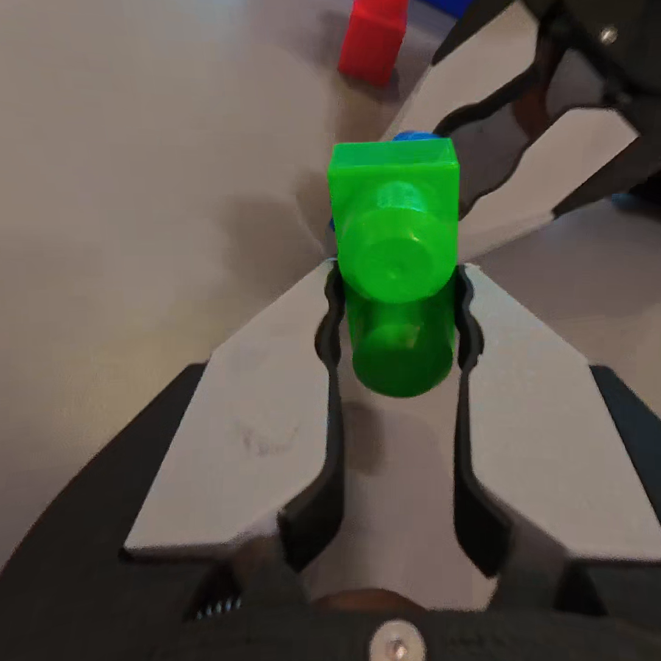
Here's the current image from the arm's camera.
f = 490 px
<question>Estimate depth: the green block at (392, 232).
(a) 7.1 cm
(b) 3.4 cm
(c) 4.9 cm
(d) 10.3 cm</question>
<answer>(d) 10.3 cm</answer>
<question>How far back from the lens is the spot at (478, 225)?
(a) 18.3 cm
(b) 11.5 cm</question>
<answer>(a) 18.3 cm</answer>
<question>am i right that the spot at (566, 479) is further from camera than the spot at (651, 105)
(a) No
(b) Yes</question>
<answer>(a) No</answer>
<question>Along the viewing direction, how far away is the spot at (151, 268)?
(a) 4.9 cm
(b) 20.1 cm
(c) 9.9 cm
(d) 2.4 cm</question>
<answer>(b) 20.1 cm</answer>
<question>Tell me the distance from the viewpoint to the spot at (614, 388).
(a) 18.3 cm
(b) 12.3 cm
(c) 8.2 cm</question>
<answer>(c) 8.2 cm</answer>
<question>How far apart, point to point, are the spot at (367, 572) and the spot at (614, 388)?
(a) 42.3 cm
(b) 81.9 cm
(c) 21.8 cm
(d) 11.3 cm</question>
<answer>(d) 11.3 cm</answer>
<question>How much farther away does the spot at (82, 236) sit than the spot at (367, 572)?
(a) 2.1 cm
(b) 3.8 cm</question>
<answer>(b) 3.8 cm</answer>
